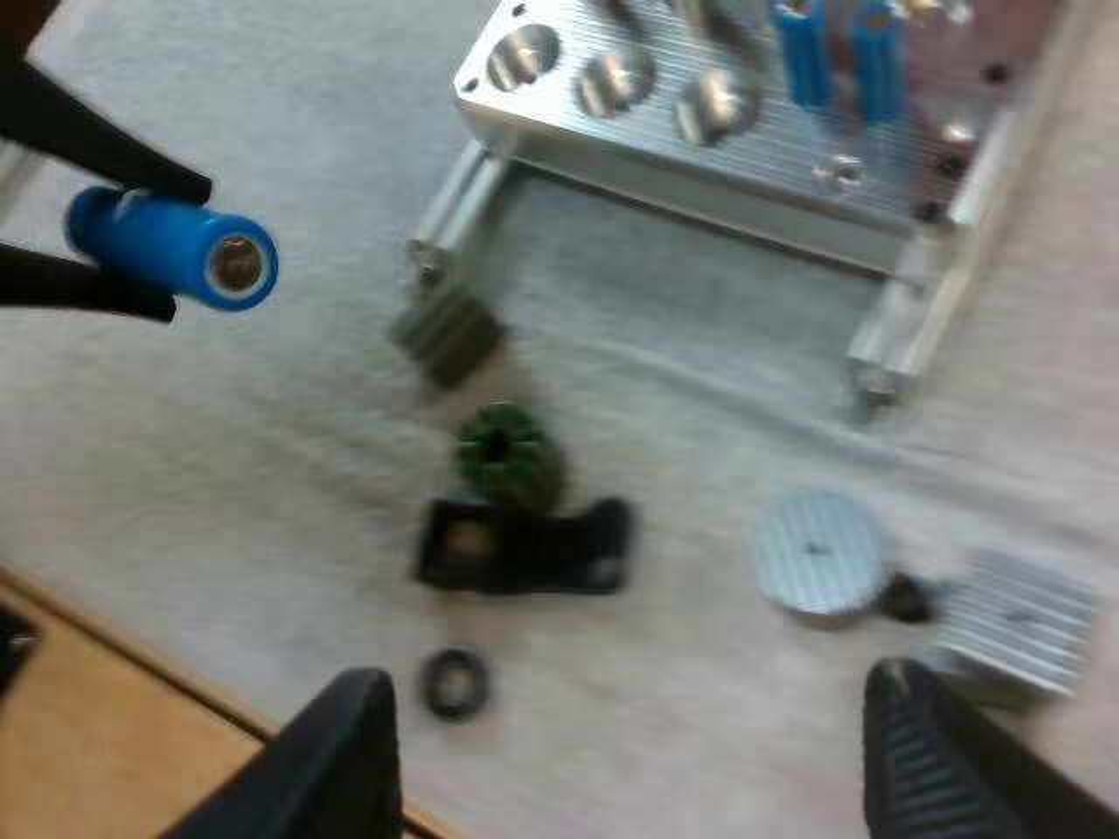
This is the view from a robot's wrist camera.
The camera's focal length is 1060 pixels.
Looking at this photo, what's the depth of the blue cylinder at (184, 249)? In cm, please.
19.4 cm

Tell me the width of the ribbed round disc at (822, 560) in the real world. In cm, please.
5.0 cm

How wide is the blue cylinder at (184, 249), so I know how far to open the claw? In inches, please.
0.6 in

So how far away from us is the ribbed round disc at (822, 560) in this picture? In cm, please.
39.7 cm

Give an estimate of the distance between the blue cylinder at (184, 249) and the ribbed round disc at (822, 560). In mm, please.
273 mm

